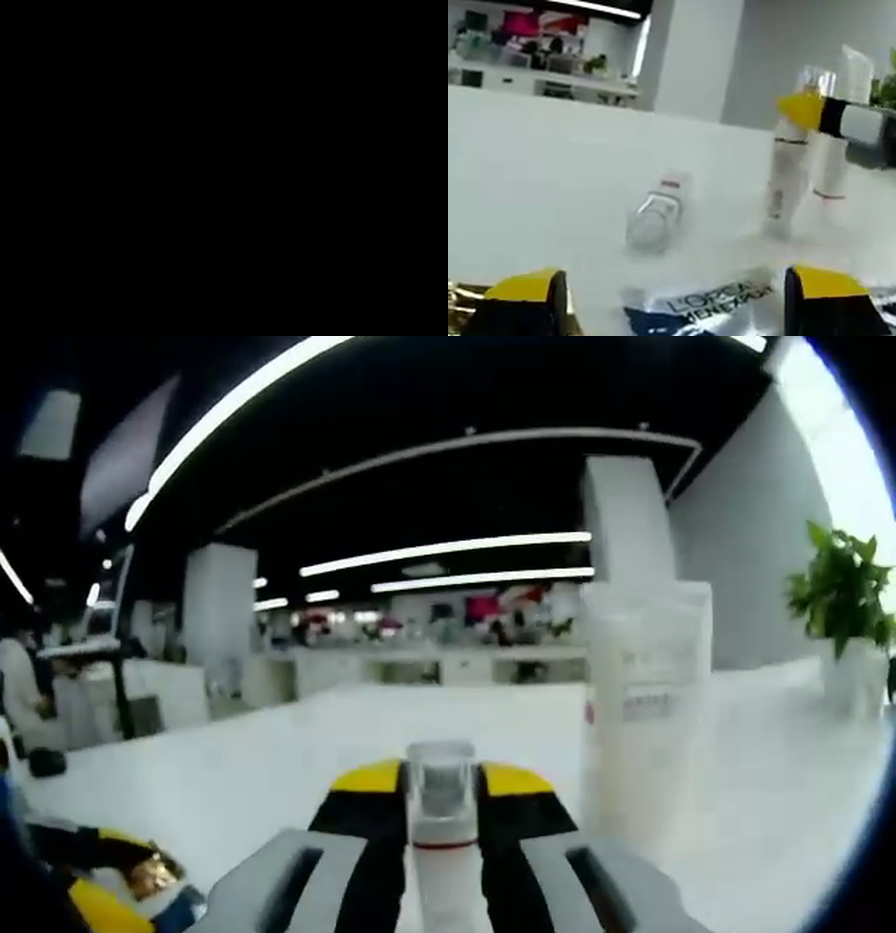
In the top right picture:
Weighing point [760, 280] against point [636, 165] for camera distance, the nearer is point [760, 280].
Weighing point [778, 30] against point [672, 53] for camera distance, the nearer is point [672, 53].
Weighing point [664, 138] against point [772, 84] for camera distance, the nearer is point [664, 138].
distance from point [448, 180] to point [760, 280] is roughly 262 millimetres
